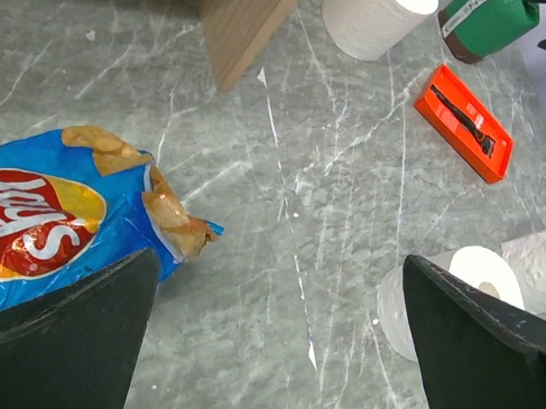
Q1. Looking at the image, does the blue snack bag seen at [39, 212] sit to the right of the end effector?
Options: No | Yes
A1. No

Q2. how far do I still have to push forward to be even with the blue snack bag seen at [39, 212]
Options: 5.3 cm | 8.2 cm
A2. 8.2 cm

